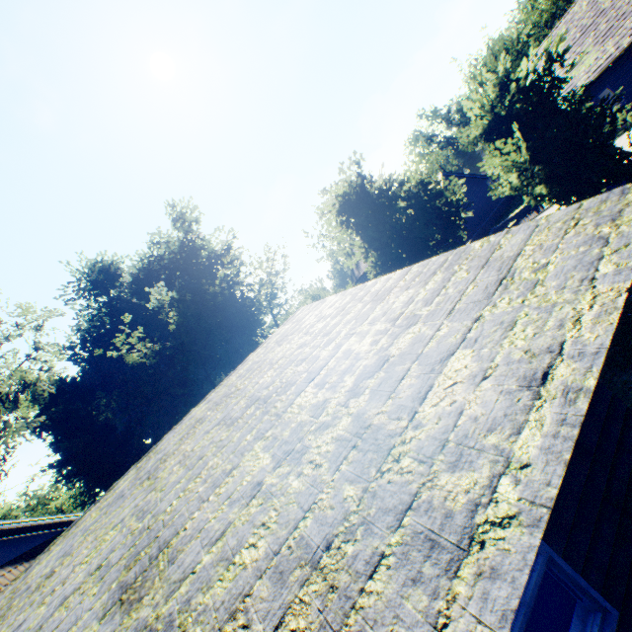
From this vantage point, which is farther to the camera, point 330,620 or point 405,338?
point 405,338

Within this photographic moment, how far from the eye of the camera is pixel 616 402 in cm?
382

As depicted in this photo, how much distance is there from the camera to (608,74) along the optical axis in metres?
19.3

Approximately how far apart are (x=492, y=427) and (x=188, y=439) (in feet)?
18.1

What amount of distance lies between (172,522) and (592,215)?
17.5ft

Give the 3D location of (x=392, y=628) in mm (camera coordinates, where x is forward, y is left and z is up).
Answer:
(1356, -329, -1342)

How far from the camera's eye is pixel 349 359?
3.97 meters

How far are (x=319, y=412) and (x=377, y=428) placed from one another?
3.20 ft

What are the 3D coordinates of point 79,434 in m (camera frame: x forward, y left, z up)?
(31.12, 23.30, -11.62)

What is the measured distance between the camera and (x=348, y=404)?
311 centimetres

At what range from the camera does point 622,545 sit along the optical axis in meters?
3.16

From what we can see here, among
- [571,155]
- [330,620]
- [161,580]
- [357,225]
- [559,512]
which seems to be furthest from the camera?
[357,225]

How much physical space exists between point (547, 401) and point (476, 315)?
126 centimetres

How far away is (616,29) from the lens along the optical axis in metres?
18.7

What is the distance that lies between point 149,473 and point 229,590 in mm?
4434

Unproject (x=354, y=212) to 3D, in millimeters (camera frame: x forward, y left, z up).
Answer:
(13391, -1611, 4373)

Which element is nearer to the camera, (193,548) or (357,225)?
(193,548)

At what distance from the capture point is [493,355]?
232cm

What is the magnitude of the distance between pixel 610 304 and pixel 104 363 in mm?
44483

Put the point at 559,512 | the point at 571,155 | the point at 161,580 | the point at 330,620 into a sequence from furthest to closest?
the point at 571,155, the point at 559,512, the point at 161,580, the point at 330,620

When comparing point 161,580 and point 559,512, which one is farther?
point 559,512

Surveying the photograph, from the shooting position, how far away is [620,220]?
2619 mm

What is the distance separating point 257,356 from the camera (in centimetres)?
781
